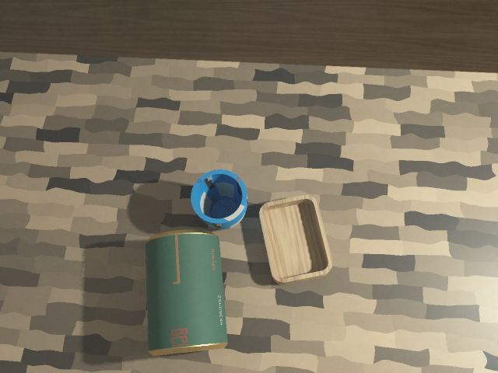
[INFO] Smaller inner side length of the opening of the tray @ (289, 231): 5 cm
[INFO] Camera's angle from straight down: 19 deg
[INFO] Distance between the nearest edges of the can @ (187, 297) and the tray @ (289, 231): 5 cm
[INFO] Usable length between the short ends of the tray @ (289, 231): 8 cm
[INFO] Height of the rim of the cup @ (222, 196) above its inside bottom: 6 cm
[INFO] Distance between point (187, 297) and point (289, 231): 14 cm
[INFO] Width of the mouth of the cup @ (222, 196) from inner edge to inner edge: 5 cm
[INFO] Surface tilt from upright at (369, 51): 90 deg
